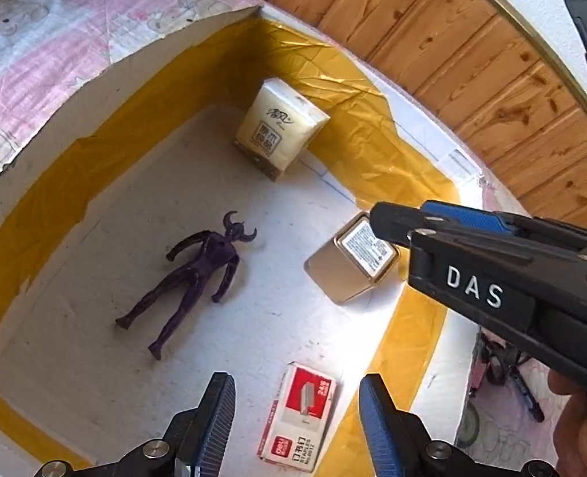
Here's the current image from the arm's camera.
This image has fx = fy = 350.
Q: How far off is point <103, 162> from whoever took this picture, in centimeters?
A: 18.9 cm
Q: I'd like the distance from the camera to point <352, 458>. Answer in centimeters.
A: 17.8 cm
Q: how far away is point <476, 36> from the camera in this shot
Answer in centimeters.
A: 39.4 cm
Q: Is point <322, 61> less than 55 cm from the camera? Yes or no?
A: yes
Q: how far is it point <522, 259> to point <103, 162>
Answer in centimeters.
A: 21.2 cm
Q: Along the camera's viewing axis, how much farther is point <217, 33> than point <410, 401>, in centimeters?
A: 3.9 cm
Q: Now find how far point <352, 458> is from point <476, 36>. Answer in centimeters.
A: 52.5 cm
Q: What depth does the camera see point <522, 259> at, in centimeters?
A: 7.8 cm
